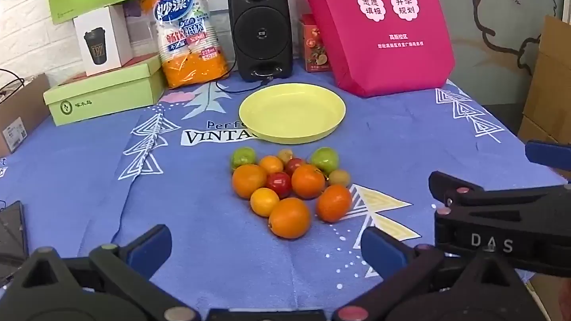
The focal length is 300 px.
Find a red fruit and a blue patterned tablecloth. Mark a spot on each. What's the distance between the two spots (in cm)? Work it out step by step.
Red fruit: at (279, 184), depth ≈ 35.2 cm
Blue patterned tablecloth: at (95, 180), depth ≈ 41.2 cm
Offset in the image plane ≈ 28.3 cm
Depth offset = 41.2 - 35.2 = 6.0 cm
Total distance = √(offset in the image plane² + depth offset²) = √(28.3² + 6.0²) = 28.9 cm
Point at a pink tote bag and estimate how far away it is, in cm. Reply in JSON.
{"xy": [371, 6], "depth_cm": 53.9}
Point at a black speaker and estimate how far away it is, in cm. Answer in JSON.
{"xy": [260, 28], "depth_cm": 58.2}
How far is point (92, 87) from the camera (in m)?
0.559
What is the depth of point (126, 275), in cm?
7.3
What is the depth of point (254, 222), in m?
0.329
